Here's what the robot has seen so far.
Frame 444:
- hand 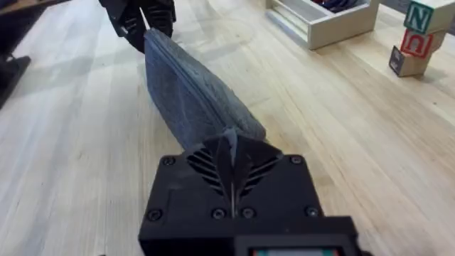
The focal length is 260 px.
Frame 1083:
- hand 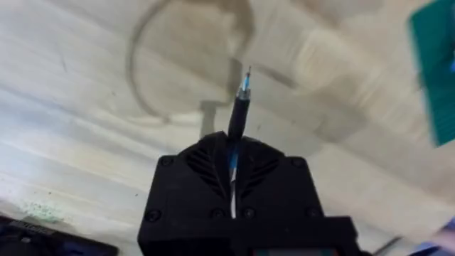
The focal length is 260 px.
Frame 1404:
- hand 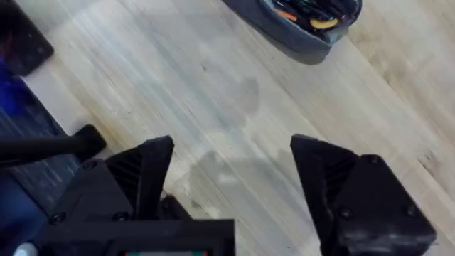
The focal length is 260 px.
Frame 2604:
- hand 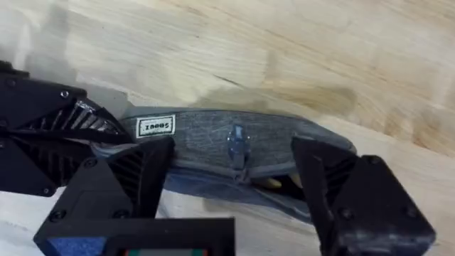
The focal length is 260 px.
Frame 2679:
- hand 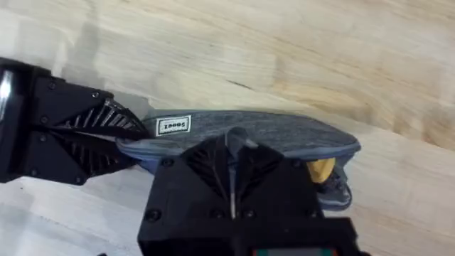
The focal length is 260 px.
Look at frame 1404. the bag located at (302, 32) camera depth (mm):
366
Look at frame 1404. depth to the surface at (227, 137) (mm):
418
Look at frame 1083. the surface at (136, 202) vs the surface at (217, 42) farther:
surface at (136, 202)
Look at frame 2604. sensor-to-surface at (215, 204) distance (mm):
290
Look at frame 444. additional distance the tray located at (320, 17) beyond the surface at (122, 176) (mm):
112
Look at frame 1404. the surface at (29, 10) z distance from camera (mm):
426
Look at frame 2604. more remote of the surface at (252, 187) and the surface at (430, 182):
surface at (430, 182)
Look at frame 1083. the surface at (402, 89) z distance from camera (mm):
266
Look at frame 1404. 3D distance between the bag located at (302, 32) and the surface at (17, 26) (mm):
442
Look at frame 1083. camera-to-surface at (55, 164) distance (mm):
266
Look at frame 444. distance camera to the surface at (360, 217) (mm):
209
